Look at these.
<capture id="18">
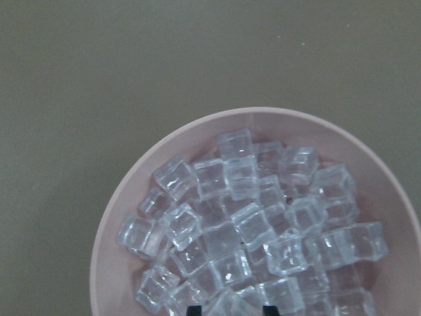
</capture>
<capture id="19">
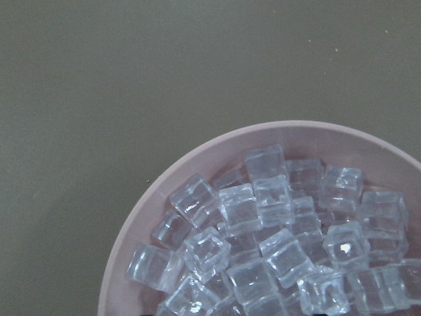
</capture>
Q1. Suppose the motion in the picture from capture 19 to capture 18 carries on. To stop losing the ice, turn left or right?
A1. Left

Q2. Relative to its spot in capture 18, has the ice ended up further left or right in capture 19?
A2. Right

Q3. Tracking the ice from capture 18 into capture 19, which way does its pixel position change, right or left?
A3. Right

